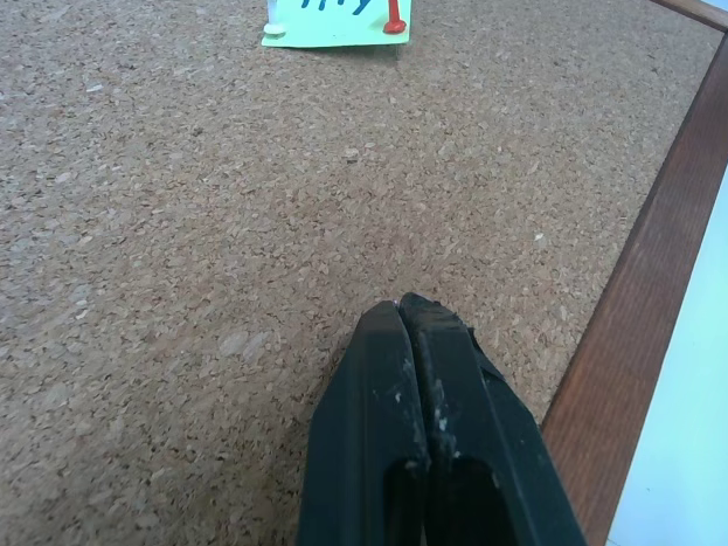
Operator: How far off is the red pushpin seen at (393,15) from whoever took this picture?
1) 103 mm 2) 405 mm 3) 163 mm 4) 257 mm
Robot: 3) 163 mm
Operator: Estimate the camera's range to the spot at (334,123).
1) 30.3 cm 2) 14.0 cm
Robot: 2) 14.0 cm
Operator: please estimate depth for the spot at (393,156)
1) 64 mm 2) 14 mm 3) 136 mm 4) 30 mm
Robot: 3) 136 mm
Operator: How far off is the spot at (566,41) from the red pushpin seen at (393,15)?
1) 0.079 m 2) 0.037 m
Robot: 1) 0.079 m
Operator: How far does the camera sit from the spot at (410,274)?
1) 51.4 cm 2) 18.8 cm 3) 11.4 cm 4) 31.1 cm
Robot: 3) 11.4 cm
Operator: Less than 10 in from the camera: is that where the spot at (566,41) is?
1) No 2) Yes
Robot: 2) Yes
